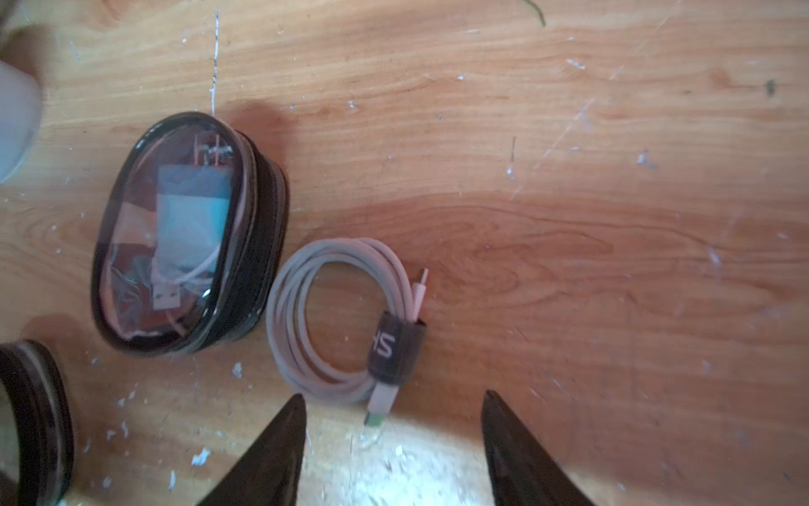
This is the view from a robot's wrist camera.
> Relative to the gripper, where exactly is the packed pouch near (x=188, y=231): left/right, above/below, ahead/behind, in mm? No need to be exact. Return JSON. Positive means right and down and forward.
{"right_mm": -97, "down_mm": -35, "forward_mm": 57}
